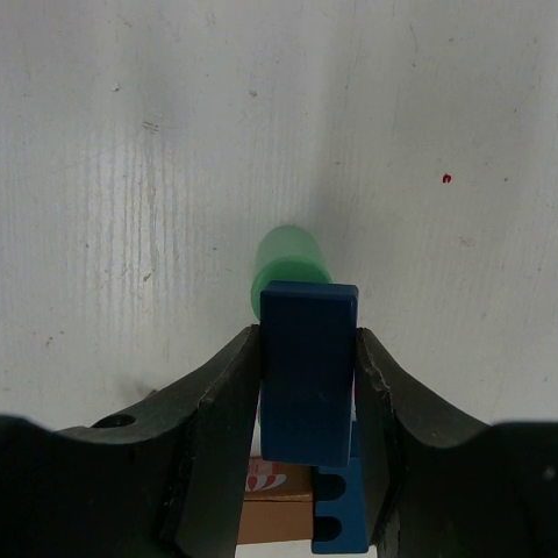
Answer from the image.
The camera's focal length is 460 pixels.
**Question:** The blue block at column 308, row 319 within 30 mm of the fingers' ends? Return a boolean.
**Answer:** True

